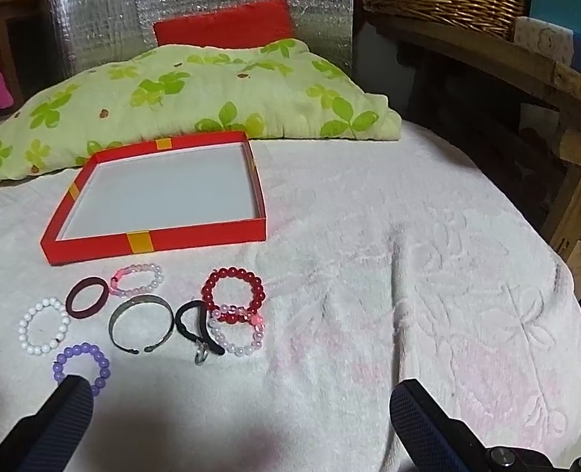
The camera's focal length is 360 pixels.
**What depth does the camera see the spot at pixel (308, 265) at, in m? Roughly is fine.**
0.37 m.

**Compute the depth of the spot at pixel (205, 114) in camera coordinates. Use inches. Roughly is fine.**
23 in.

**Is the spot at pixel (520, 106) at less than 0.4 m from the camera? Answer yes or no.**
No.

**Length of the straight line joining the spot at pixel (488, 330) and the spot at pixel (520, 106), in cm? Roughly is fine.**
76 cm.

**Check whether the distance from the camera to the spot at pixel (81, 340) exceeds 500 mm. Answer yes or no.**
No.

